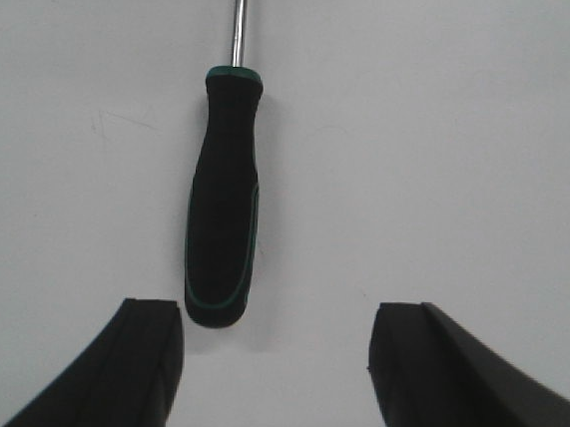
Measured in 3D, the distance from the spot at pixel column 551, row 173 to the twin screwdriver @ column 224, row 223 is 15.1 centimeters.
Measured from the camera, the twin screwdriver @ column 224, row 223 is 21.4 centimeters away.
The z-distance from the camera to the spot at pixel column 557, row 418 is 7.0 centimeters.
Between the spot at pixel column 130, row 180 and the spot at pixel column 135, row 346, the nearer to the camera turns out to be the spot at pixel column 135, row 346.
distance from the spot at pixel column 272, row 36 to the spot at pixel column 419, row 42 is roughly 6.9 centimeters
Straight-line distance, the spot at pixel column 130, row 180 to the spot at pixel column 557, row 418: 19.3 centimeters.
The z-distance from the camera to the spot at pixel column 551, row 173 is 22.9 centimeters.
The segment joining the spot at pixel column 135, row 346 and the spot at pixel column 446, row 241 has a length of 16.5 centimeters.
